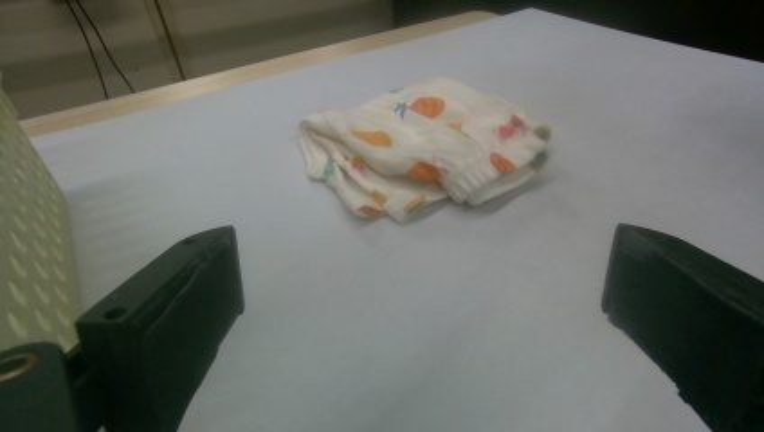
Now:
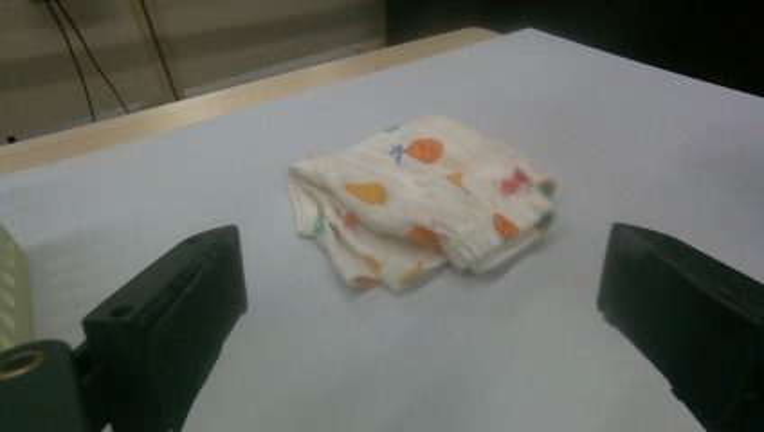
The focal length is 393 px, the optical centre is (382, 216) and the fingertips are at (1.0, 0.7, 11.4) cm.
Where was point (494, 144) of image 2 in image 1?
[493, 99]
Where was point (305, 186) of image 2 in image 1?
[315, 137]
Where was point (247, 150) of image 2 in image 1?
[260, 112]
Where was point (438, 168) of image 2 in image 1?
[440, 121]
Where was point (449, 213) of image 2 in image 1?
[449, 151]
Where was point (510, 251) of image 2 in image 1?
[507, 186]
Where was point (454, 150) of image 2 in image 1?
[456, 106]
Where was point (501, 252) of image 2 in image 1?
[498, 186]
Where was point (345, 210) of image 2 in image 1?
[353, 154]
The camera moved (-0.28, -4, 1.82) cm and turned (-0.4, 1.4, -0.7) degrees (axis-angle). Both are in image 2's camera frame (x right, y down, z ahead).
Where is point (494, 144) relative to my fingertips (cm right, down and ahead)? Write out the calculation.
Same point in image 1: (493, 99)
Lens distortion: small
With the camera's turn undone = (493, 99) rotated by (0.4, -1.4, 0.7) degrees = (484, 98)
Shift in y = 98 - 144 = -46 px
Pixels from centre = 98 - 216 = -118 px
Depth = (focal length * move down - pixels from centre * move ahead) / shift = (393 * (-4) - (-118) * 1.82) / (-46) = (-1572 - (-214.76)) / (-46) = -1357.24 / (-46) = 29.5 cm
Right of the camera = (x - centre x) * depth / focal length = (494 - 382) * 29.5 / 393 = 8.4 cm
Down from the camera = (y - centre y) * depth / focal length = (144 - 216) * 29.5 / 393 = -5.4 cm
Offset = (right, down, depth) - fingertips = (8.4, -5.4, 29.5) - (1.0, 0.7, 11.4) = (7.4, -6.1, 18.1) cm
Would the fingertips close on that exact spot? no
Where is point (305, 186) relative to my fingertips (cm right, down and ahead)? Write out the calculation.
Same point in image 1: (315, 137)
Lens distortion: small
With the camera's turn undone = (315, 137) rotated by (0.4, -1.4, 0.7) degrees = (306, 133)
Shift in y = 133 - 186 = -53 px
Pixels from centre = 133 - 216 = -83 px
Depth = (focal length * move down - pixels from centre * move ahead) / shift = (393 * (-4) - (-83) * 1.82) / (-53) = (-1572 - (-151.06)) / (-53) = -1420.94 / (-53) = 26.8 cm
Right of the camera = (x - centre x) * depth / focal length = (305 - 382) * 26.8 / 393 = -5.3 cm
Down from the camera = (y - centre y) * depth / focal length = (186 - 216) * 26.8 / 393 = -2.0 cm
Offset = (right, down, depth) - fingertips = (-5.3, -2.0, 26.8) - (1.0, 0.7, 11.4) = (-6.3, -2.7, 15.4) cm
Would the fingertips close on that exact spot? no
